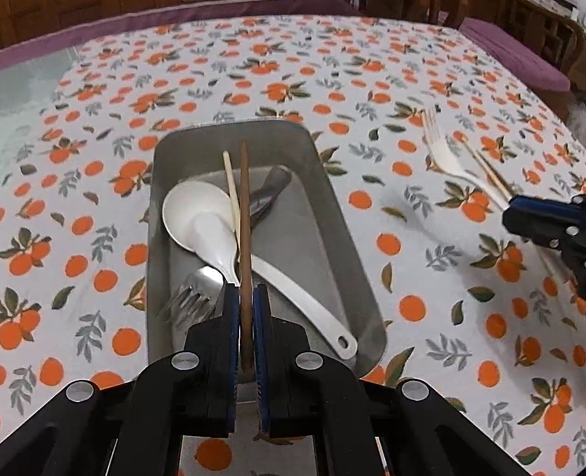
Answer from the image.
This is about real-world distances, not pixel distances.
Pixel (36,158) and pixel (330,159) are 32.7 cm apart.
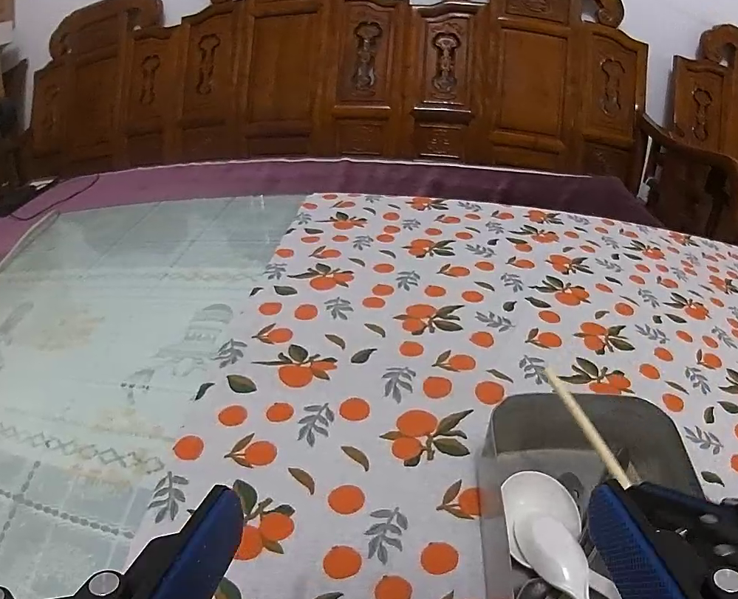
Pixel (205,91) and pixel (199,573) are 144.5 cm apart.
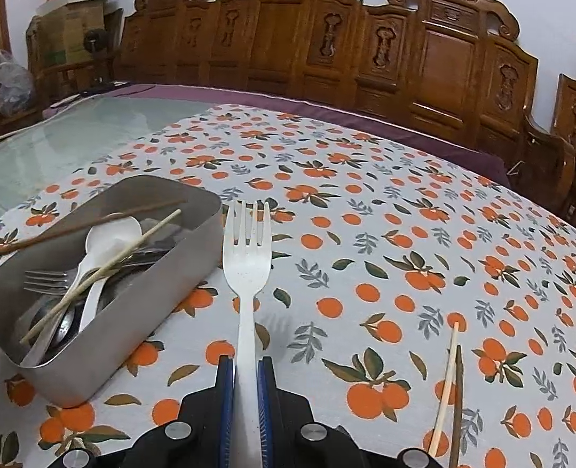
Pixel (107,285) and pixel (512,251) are 46.6 cm apart.
